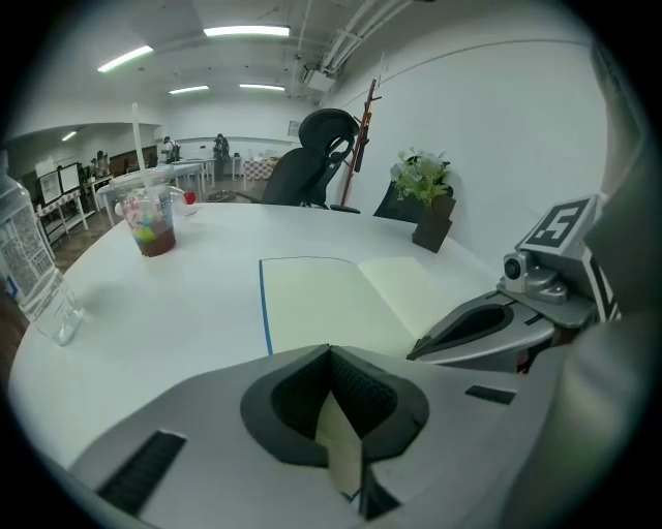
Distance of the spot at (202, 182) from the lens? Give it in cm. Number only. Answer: 253.6
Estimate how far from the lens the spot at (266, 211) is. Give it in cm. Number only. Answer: 36.9
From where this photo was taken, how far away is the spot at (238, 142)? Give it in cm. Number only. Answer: 366.9
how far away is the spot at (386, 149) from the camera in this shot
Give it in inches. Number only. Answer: 52.1
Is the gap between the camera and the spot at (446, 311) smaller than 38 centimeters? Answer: Yes
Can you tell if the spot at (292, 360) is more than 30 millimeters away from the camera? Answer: Yes
